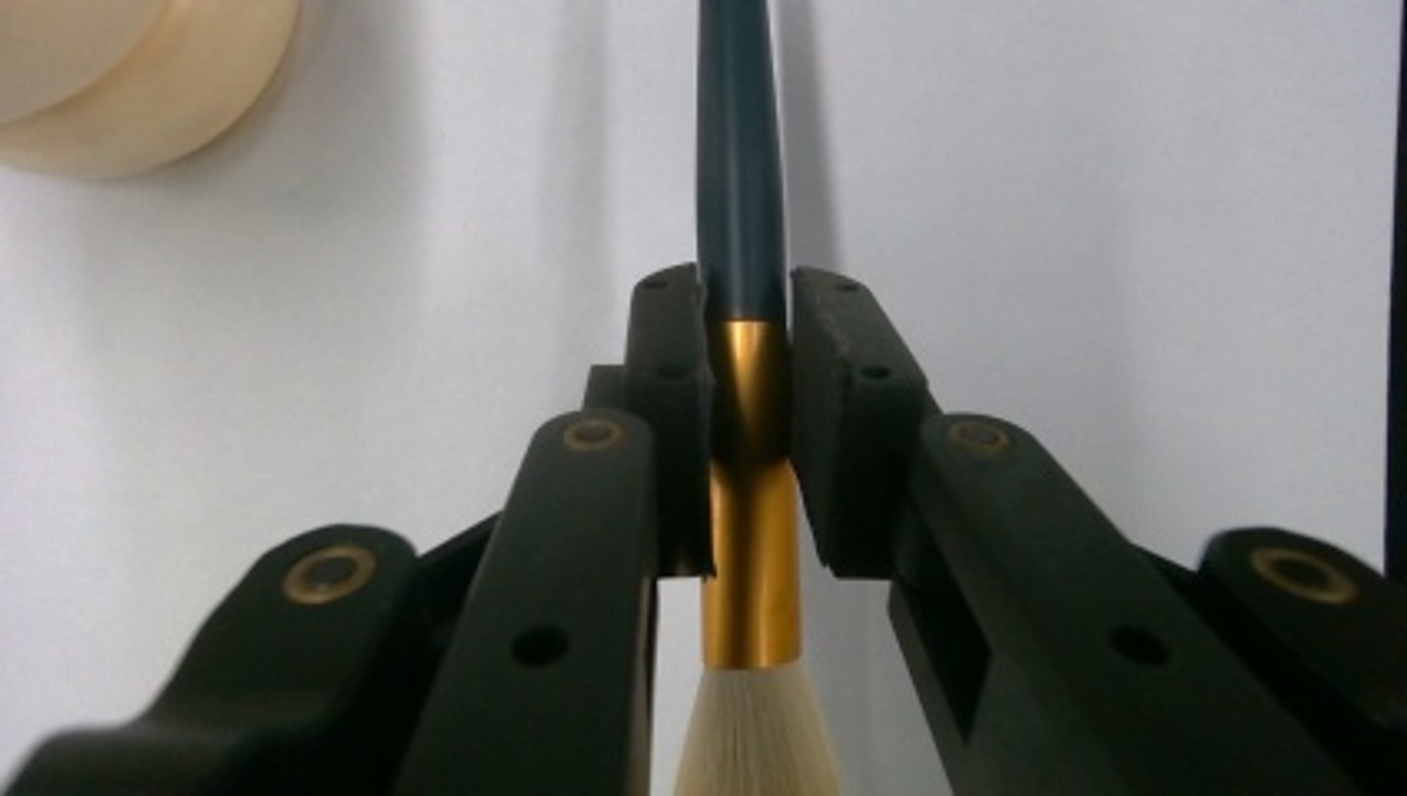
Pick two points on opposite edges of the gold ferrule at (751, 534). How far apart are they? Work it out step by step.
Real span ≈ 4.9 cm
Edges: (751, 323), (751, 668)
Span in the image = 668 - 323 = 345 px
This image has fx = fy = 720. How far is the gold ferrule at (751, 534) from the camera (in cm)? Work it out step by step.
Distance = focal length * real span / span in the image = 720 * 4.9 / 345 = 10.2 cm
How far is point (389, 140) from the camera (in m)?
0.177
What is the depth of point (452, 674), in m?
0.053
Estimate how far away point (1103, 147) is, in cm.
16.8
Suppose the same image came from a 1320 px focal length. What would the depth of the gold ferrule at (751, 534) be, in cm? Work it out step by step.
Distance = focal length * real span / span in the image = 1320 * 4.9 / 345 = 18.7 cm
